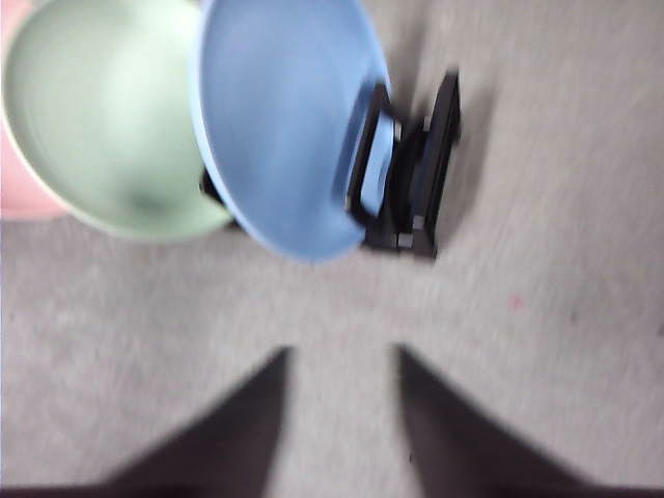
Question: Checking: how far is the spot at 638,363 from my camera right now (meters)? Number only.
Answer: 0.300

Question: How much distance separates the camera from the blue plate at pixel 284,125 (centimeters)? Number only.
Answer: 30.7

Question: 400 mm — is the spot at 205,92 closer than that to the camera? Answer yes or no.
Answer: yes

